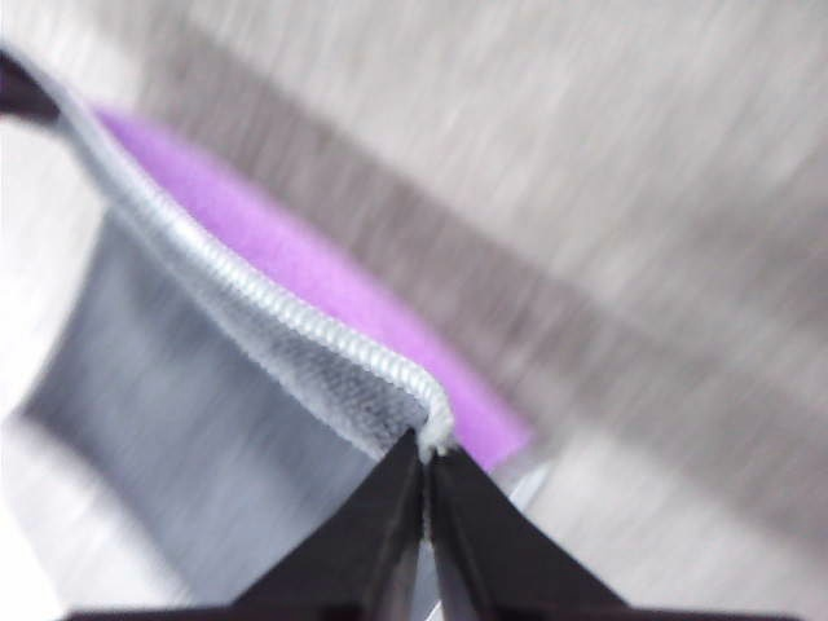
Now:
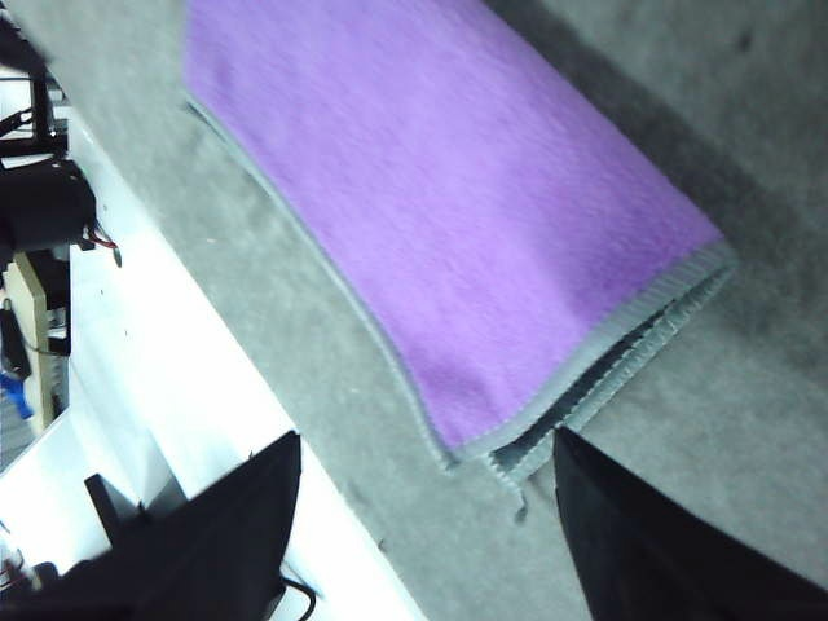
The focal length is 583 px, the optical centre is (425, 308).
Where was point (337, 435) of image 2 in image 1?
out of view
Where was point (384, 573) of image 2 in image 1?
out of view
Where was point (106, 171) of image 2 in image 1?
out of view
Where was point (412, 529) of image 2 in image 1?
out of view
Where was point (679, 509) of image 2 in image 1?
on the gripper
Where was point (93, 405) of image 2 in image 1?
out of view
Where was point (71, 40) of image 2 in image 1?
out of view
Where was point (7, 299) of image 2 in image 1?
out of view
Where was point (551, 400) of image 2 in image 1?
out of view
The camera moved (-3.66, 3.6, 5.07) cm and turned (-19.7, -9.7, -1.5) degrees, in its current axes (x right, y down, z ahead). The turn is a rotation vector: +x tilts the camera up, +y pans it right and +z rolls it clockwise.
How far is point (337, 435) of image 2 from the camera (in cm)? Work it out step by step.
In image 1: out of view, so can't triangulate
Estimated depth: about 28.8 cm
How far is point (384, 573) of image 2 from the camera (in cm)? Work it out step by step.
In image 1: out of view, so can't triangulate
Estimated depth: about 28.9 cm
